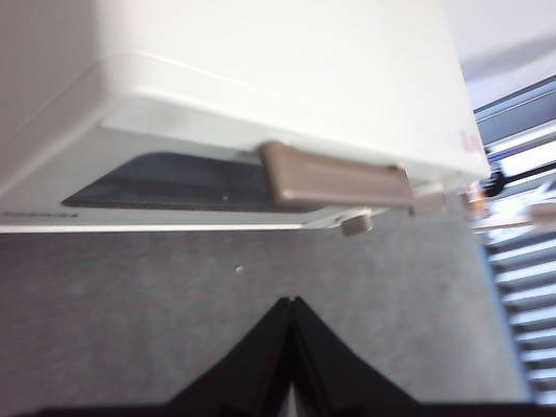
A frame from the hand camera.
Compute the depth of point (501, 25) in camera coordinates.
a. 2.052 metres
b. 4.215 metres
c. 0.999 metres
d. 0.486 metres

c

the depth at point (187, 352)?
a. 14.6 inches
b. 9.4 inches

a

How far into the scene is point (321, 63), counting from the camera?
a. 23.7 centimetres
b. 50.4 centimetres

a

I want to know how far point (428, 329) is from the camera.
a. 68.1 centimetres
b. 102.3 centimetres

a

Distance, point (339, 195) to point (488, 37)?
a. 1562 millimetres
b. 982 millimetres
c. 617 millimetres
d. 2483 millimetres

b

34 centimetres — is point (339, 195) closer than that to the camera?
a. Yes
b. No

a

